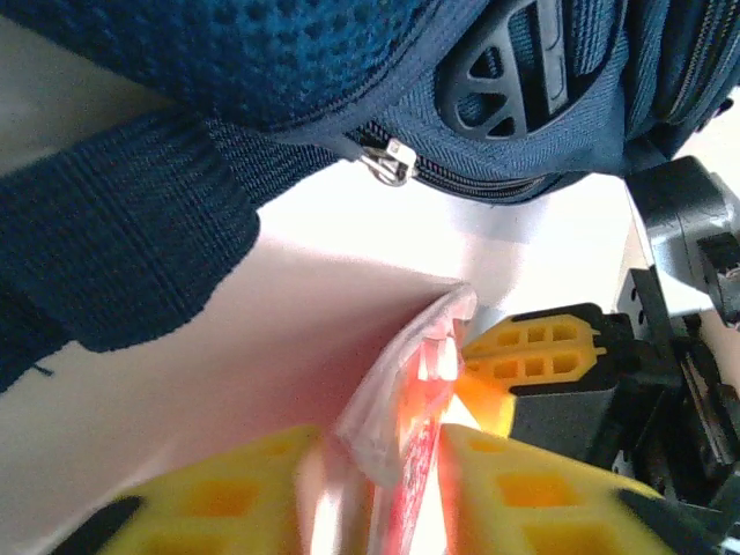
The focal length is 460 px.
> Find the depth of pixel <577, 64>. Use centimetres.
roughly 8.3cm
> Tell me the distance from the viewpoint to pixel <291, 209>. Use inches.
roughly 4.5in
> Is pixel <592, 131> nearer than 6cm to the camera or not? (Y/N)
N
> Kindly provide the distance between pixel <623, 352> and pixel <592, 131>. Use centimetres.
roughly 9.9cm
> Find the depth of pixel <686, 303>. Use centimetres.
roughly 14.9cm
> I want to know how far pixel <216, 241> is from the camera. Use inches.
roughly 2.8in
